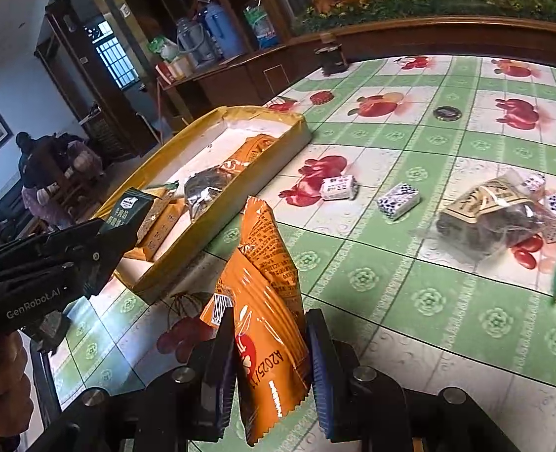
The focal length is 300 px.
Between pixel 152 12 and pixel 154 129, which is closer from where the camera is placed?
pixel 152 12

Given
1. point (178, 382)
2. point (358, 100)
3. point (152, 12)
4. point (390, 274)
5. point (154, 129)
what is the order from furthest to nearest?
1. point (154, 129)
2. point (152, 12)
3. point (358, 100)
4. point (390, 274)
5. point (178, 382)

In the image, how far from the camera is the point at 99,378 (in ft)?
0.752

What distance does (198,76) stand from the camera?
159.2 centimetres

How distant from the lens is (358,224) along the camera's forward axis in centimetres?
25.2

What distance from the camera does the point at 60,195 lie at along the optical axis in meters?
2.561

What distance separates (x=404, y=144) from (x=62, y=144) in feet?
11.201

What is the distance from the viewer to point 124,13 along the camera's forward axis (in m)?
1.583

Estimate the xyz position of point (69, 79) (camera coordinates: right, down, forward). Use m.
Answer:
(-3.157, -2.298, 3.464)

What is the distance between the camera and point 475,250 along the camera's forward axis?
0.165 m

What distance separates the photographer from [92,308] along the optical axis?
31.5cm

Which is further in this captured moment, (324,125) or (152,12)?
(152,12)

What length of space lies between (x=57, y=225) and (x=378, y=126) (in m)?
3.490

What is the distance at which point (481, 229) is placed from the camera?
6.22 inches

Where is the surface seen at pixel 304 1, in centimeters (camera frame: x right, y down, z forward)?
(13.6, -108.4, 117.6)

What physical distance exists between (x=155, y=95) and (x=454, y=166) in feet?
7.944

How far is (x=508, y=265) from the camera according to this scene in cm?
16.5

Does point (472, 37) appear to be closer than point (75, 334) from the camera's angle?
No

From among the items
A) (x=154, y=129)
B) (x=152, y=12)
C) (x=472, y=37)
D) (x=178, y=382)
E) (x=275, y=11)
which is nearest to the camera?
(x=178, y=382)

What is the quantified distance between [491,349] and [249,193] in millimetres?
274

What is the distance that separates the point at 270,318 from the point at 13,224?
4.804m

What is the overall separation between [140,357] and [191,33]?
1.761 metres

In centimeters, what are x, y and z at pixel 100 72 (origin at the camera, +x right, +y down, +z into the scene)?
(-214.2, -190.6, 291.3)
